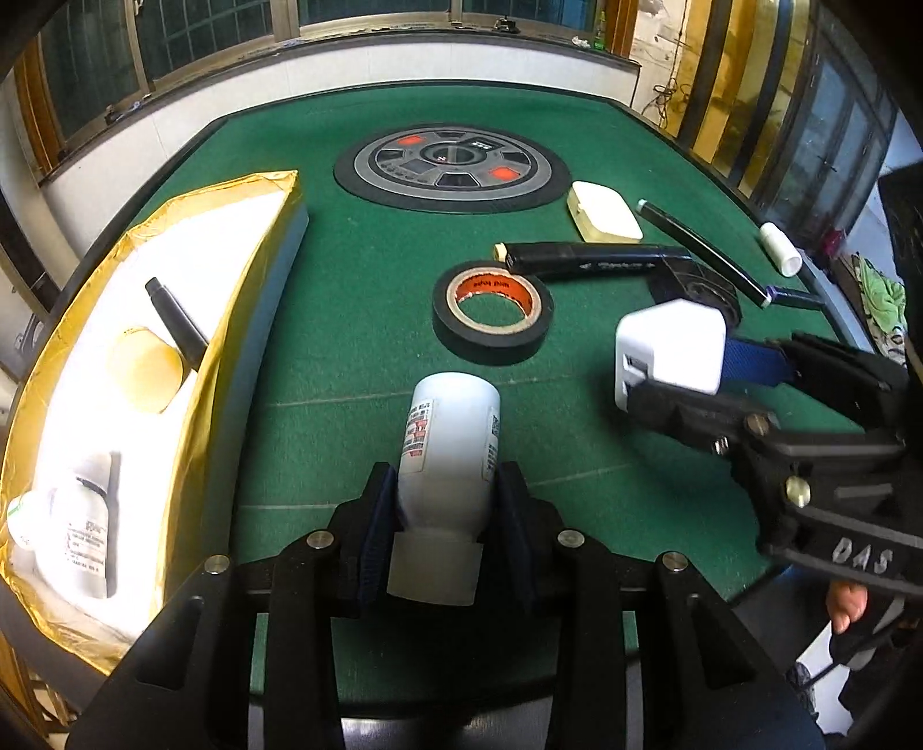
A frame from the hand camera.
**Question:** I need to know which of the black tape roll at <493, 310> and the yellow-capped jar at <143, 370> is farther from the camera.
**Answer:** The black tape roll

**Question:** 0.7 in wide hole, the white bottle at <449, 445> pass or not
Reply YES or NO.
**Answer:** NO

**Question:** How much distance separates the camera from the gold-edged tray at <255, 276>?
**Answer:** 14.5 cm

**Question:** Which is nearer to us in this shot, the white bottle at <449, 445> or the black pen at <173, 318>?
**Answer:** The white bottle

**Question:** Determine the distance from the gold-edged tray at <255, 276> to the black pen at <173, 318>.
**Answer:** 7.8 cm

